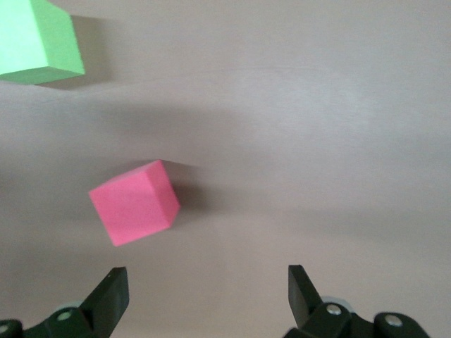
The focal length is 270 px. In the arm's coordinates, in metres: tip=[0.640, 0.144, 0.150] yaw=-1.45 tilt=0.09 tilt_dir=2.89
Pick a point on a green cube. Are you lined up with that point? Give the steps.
Green cube: at (39, 53)
Where the gripper would land: (220, 194)
Offset right in the image ≈ -0.150 m
Offset up in the image ≈ 0.146 m
Image right, in the arm's axes = (cos(yaw), sin(yaw)) = (cos(-1.45), sin(-1.45)) = (0.121, -0.993)
Image up, in the arm's axes = (-sin(yaw), cos(yaw)) = (0.993, 0.121)
Move = offset right × image right + offset up × image up = -0.150 × (0.121, -0.993) + 0.146 × (0.993, 0.121) = (0.127, 0.167) m
New position = tip + move = (0.640, 0.144) + (0.127, 0.167) = (0.767, 0.311) m
Distance to move = √(0.127² + 0.167²) = 0.210 m
Lined up (within 0.02 m)? 0.210 ≥ 0.02, so no
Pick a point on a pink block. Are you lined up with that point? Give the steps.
Pink block: at (137, 204)
Where the gripper would land: (220, 194)
Offset right in the image ≈ -0.077 m
Offset up in the image ≈ 0.008 m, after correcting for the viewing angle (in raw pixels, the point is below the landing spot)
Image right, in the arm's axes = (cos(yaw), sin(yaw)) = (cos(-1.45), sin(-1.45)) = (0.121, -0.993)
Image up, in the arm's axes = (-sin(yaw), cos(yaw)) = (0.993, 0.121)
Move = offset right × image right + offset up × image up = -0.077 × (0.121, -0.993) + 0.008 × (0.993, 0.121) = (-0.001, 0.077) m
New position = tip + move = (0.640, 0.144) + (-0.001, 0.077) = (0.639, 0.221) m
Distance to move = √((-0.001)² + 0.077²) = 0.077 m
Lined up (within 0.02 m)? 0.077 ≥ 0.02, so no
